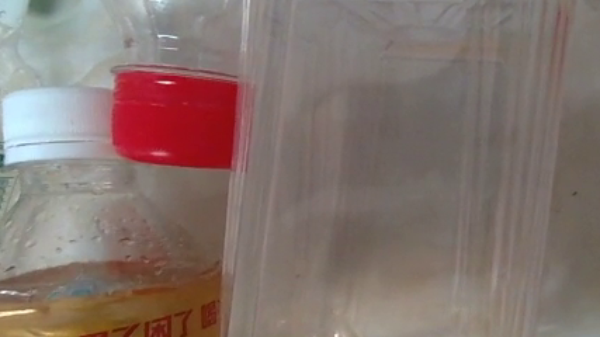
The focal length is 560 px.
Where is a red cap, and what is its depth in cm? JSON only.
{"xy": [177, 117], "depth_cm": 11.2}
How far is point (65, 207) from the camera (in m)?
0.121
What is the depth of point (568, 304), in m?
0.135
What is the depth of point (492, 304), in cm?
14.0
